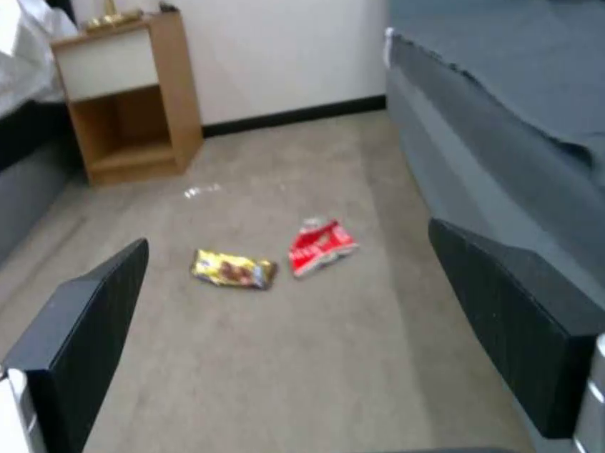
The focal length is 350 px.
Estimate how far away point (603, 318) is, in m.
0.07
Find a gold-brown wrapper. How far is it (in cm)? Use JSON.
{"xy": [234, 270], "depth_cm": 81.6}
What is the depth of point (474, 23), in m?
0.83
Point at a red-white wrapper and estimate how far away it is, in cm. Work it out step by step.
Pixel: (321, 246)
Opposite edges: (288, 256), (344, 230)
Span in the image = √((344 - 288)² + (256 - 230)²) = 62 px
Real span ≈ 15.1 cm
Distance = focal length × real span / span in the image = 350 × 15.1 / 62 = 85.2 cm
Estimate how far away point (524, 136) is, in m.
0.38
